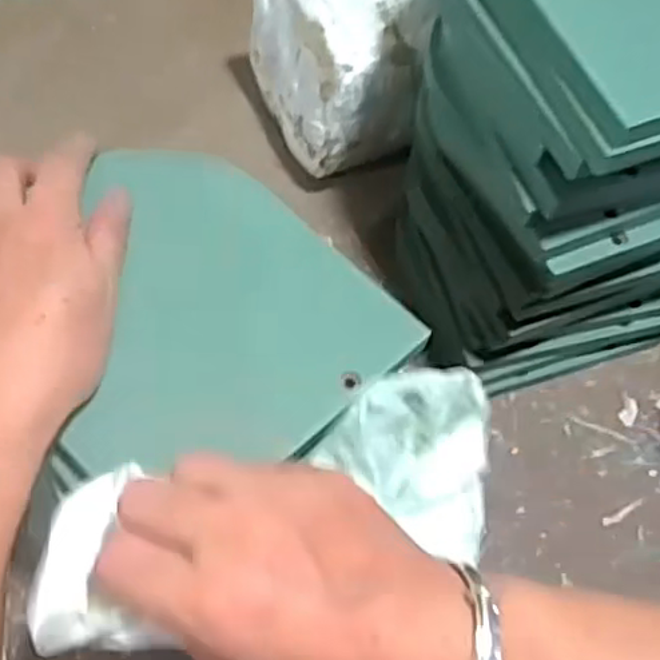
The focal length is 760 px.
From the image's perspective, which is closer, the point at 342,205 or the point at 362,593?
the point at 362,593

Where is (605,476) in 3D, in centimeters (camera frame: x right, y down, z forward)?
(17.5, 9.9, 50.7)

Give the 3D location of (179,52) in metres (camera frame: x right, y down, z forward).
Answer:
(-0.128, -0.216, 0.678)

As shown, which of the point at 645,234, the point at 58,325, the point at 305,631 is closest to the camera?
the point at 305,631

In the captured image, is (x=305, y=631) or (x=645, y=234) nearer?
(x=305, y=631)

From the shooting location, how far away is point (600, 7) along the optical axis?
388 millimetres

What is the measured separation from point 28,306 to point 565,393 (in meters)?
0.38

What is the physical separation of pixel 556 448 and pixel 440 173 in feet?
0.62

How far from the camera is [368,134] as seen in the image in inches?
22.61

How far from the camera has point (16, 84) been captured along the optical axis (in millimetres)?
636

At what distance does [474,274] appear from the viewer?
0.49 metres

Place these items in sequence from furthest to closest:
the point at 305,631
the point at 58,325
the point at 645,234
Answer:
the point at 645,234
the point at 58,325
the point at 305,631

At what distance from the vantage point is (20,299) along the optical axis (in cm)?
27.9

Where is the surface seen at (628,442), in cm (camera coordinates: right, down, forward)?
(19.3, 8.0, 52.5)

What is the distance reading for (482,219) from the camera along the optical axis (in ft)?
1.51

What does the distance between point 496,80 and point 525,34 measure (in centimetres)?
2.7

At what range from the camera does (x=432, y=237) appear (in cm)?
52.4

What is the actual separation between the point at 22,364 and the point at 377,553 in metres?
0.14

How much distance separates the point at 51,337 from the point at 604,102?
244mm

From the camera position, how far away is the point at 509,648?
8.67 inches

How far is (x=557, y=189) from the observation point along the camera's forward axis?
392mm

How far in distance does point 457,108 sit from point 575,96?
0.10 meters
